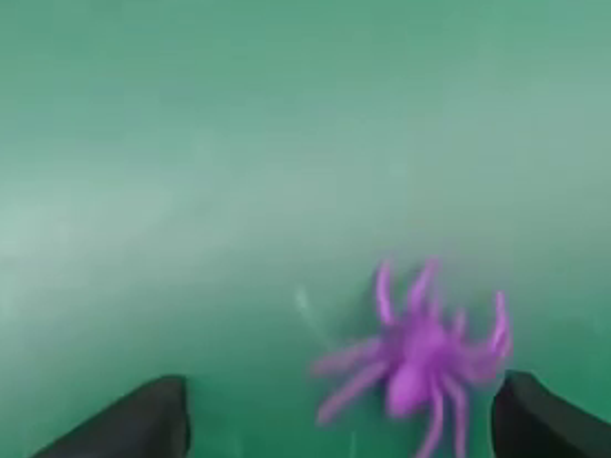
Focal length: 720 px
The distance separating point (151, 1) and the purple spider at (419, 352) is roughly 0.07 meters.
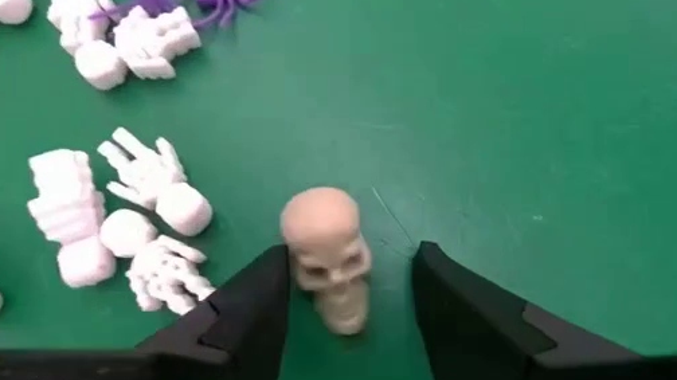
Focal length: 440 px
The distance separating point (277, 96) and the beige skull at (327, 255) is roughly 0.05 meters.
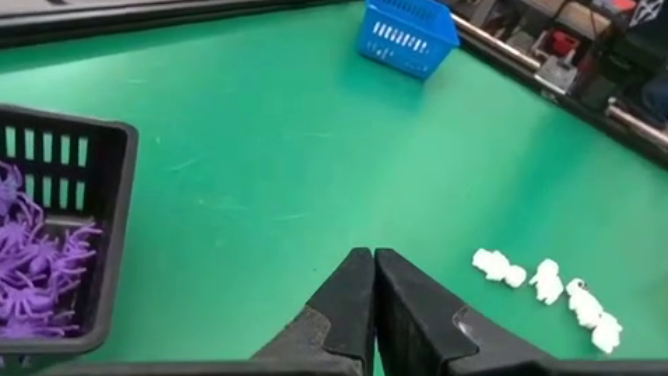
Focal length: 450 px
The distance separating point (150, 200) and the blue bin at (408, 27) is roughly 0.37 meters.
